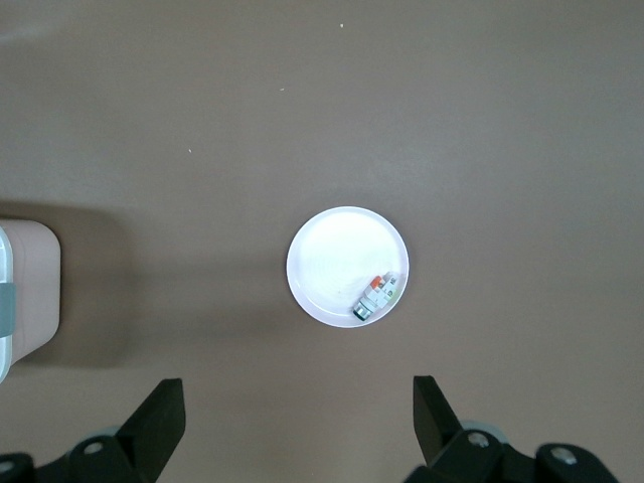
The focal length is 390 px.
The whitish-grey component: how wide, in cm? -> About 3.9cm across.
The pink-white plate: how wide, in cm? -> About 18.7cm across.
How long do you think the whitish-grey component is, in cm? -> Looks like 8.6cm.
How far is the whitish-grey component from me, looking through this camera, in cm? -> 57.8cm, roughly.
